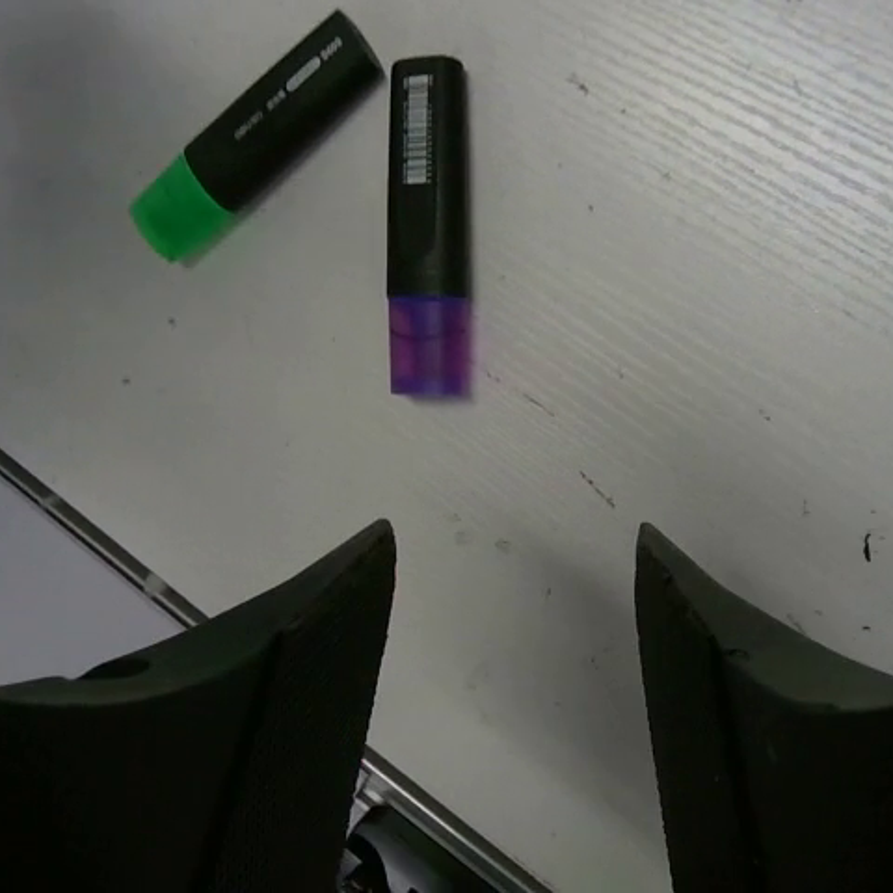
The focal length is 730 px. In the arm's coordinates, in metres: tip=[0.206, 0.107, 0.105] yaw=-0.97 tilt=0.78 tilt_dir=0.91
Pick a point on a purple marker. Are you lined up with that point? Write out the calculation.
Purple marker: at (428, 116)
Where the gripper would land if it went straight down: (610, 467)
Gap right in the picture ≈ -0.055 m
Gap up in the picture ≈ 0.108 m
Picture right, in the arm's axes = (cos(yaw), sin(yaw)) = (cos(-0.97), sin(-0.97)) = (0.565, -0.825)
Picture up, in the arm's axes = (-sin(yaw), cos(yaw)) = (0.825, 0.565)
Move = gap right * picture right + gap up * picture up = -0.055 * (0.565, -0.825) + 0.108 * (0.825, 0.565) = (0.058, 0.106) m
New position = tip + move = (0.206, 0.107) + (0.058, 0.106) = (0.264, 0.213) m
Length of the move = sqrt(0.058^2 + 0.106^2) = 0.121 m
Lined up (within 0.02 m)? 0.121 >= 0.02, so no
